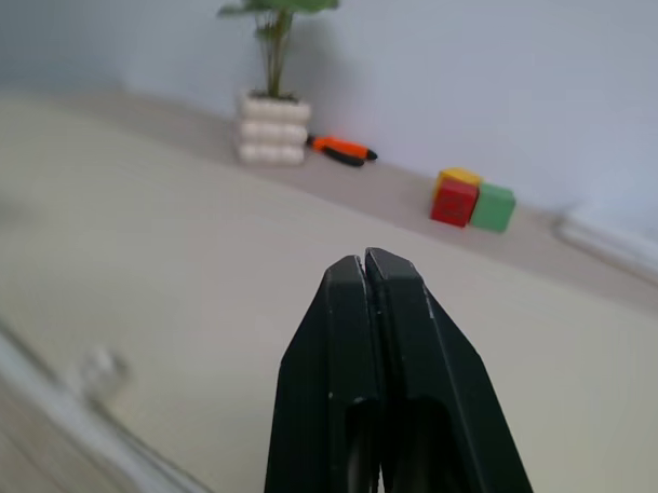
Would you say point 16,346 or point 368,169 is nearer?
point 16,346

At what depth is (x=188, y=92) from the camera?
2.432 ft

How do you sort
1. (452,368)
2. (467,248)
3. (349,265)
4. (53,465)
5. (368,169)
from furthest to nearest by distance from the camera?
1. (368,169)
2. (467,248)
3. (53,465)
4. (349,265)
5. (452,368)

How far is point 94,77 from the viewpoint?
0.80 metres

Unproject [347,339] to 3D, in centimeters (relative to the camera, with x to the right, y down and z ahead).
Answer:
(0.3, 1.4, 6.5)

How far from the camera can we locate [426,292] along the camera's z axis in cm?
7.4

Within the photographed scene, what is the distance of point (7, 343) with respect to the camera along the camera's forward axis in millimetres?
213

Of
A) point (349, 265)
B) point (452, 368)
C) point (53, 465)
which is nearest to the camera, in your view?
point (452, 368)

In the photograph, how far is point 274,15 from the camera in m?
0.49

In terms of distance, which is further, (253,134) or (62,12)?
(62,12)

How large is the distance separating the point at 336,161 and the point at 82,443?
491 millimetres

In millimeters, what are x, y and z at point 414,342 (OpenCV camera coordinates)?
(13, 14, 64)

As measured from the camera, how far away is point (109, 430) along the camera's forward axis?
182 millimetres

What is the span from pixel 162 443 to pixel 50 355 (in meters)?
0.08

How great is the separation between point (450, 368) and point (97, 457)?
17.0cm

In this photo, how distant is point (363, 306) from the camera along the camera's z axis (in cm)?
7.2

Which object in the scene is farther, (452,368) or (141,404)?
(141,404)

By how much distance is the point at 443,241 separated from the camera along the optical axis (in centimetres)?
42.4

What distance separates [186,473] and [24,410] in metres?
0.08

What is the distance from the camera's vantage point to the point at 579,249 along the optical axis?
0.46 meters

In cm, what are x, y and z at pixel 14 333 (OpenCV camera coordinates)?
(-16.5, 4.6, 21.9)

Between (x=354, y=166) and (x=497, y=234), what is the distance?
0.726 feet
